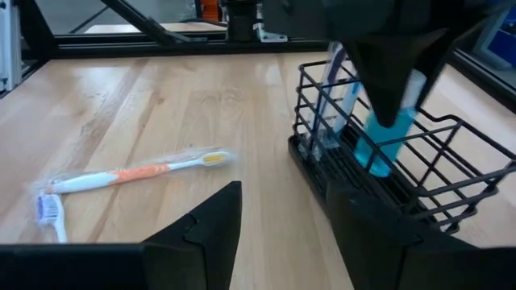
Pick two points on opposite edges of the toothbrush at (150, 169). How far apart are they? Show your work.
True size ≈ 18.4 cm
Opposite edges: (46, 188), (230, 156)
Apparent size = √((230 - 46)² + (188 - 156)²) = 187 px
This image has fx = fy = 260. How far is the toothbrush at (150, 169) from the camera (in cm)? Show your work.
Depth = focal length · true size / apparent size = 260 · 18.4 / 187 = 25.6 cm
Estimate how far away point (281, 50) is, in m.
0.488
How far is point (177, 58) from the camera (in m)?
0.479
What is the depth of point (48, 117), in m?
0.346
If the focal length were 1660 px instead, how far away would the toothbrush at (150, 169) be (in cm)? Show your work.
Depth = focal length · true size / apparent size = 1660 · 18.4 / 187 = 163.3 cm
